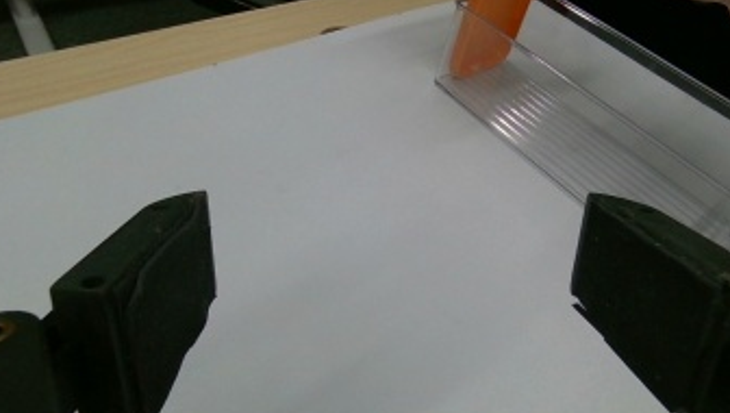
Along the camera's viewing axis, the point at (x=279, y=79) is 0.390m out.
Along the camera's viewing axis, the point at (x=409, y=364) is 0.248m out.
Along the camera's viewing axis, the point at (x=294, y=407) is 0.225m out.
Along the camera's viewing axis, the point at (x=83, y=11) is 1.531m out.
